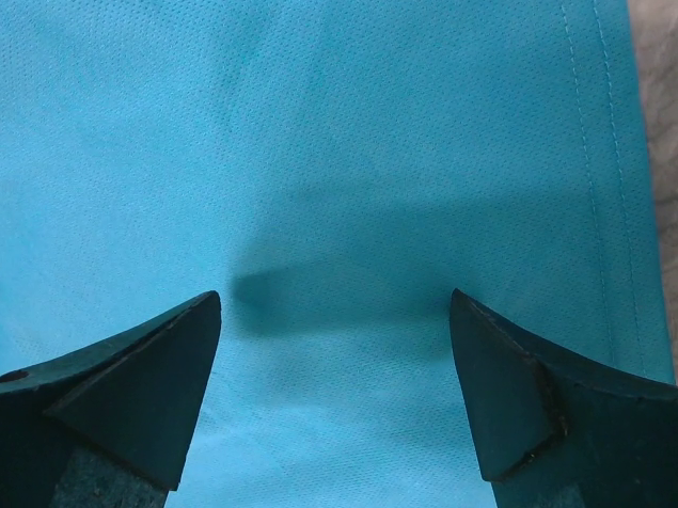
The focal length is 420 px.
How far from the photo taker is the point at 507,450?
0.09 meters

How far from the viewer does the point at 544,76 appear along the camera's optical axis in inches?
4.82

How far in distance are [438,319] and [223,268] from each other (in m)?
0.08

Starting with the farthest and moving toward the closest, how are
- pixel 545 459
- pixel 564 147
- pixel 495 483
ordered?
1. pixel 564 147
2. pixel 495 483
3. pixel 545 459

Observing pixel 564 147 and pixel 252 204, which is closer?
pixel 564 147

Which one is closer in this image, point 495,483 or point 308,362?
point 495,483

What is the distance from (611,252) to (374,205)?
0.262ft

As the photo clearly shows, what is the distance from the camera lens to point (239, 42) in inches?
5.17

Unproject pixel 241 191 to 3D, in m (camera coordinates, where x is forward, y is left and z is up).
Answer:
(0.147, 0.034, 0.022)

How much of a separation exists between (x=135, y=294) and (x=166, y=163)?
0.06 meters

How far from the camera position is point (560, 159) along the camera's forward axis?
0.423 feet

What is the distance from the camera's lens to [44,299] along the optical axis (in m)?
0.17

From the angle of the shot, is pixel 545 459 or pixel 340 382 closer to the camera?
pixel 545 459

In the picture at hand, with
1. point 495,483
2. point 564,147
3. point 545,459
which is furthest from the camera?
point 564,147

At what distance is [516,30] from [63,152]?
0.514 feet

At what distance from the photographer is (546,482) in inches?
3.01

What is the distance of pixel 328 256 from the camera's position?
5.90 inches

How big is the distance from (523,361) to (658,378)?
0.329 feet

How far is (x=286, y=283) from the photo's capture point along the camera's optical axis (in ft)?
0.51

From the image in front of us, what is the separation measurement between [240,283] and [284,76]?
0.245 ft

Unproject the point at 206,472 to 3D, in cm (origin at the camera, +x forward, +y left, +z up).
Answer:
(19.2, 6.0, -10.0)

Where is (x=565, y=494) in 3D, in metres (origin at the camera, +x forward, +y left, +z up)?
(0.073, -0.040, -0.043)

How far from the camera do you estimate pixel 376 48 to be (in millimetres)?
127
